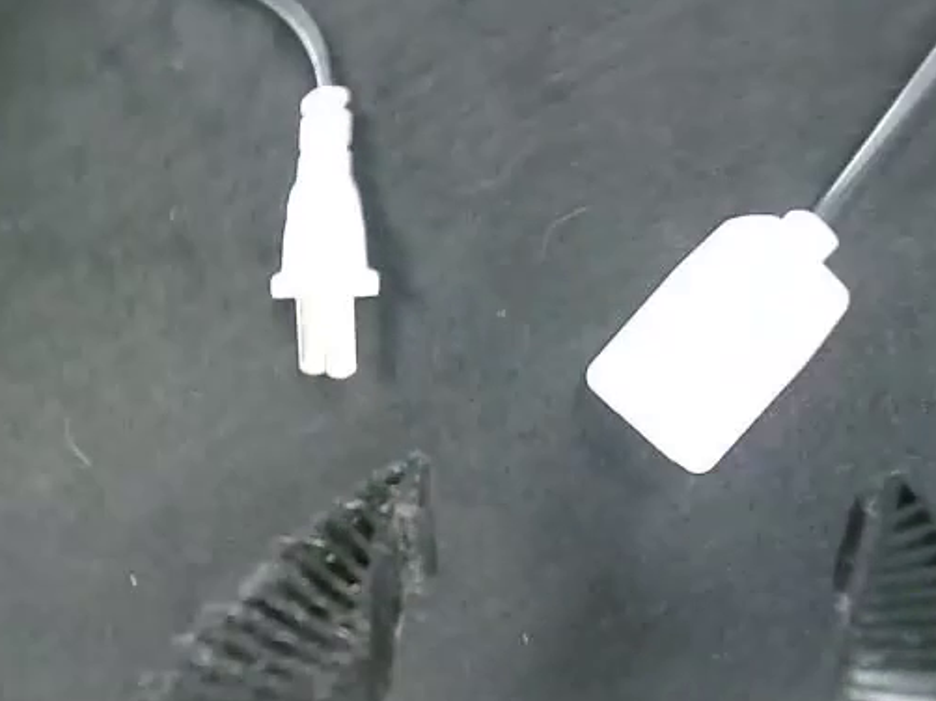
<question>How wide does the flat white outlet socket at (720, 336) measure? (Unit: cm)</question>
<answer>3.4 cm</answer>
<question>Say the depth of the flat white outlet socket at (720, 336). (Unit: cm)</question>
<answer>17.5 cm</answer>
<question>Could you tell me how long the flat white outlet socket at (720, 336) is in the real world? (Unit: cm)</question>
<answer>6.2 cm</answer>
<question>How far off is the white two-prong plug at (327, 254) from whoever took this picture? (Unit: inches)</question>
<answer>6.7 in</answer>
